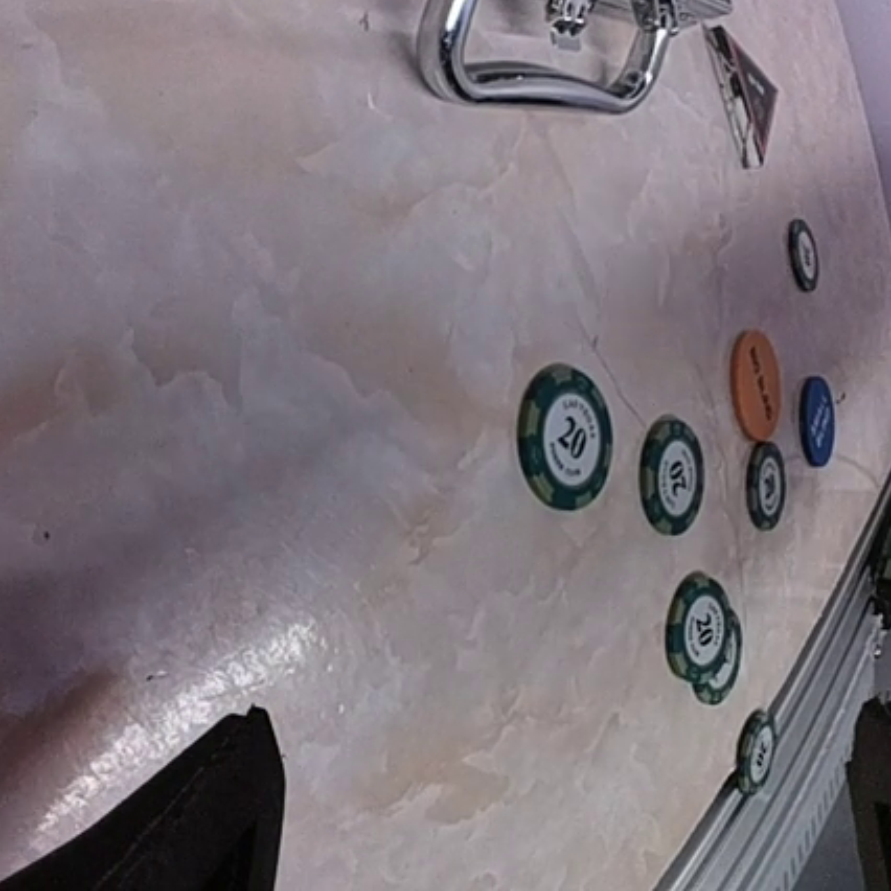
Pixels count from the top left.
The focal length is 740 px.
> Which way should I jog the tool to line it up with the orange disc at pixel column 754, row 369, left or right? Reply in plain English.
Right, judging by the image.
> you're the gripper. is the blue disc at pixel column 814, row 400 less than 59 centimeters from your fingertips? Yes or no?
yes
> What is the separation between the fingertips and the green chip at pixel column 563, row 429? Reply in plain English.
approx 11.7 centimeters
> What is the depth gap between the gripper fingertips and the orange disc at pixel column 754, row 369, along the approach direction only? Reply in plain English.
22.0 centimeters from the fingertips.
